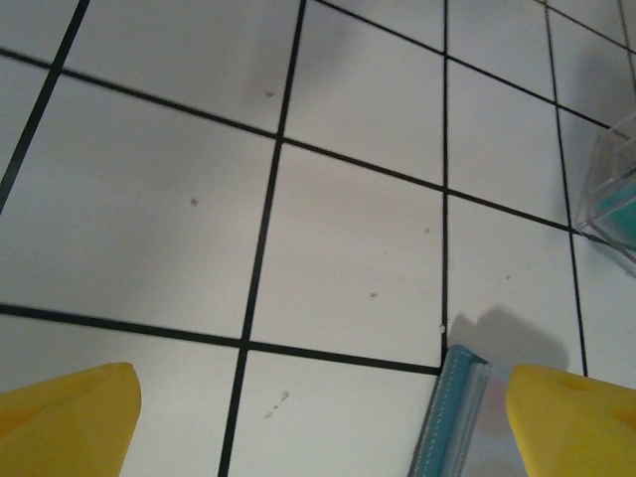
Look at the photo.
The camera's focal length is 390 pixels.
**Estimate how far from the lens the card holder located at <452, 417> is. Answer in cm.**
18.3 centimetres.

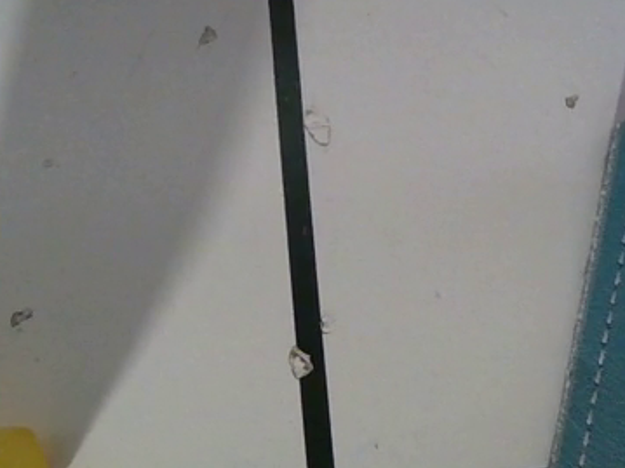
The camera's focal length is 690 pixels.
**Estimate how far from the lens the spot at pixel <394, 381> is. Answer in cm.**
10.2 centimetres.

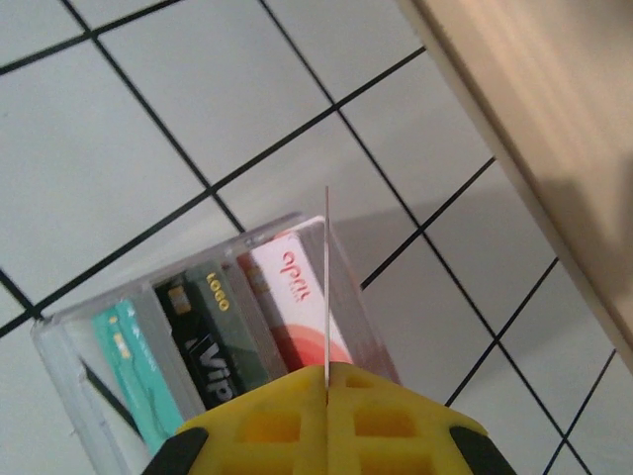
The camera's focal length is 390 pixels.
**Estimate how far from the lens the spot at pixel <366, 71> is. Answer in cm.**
26.7 centimetres.

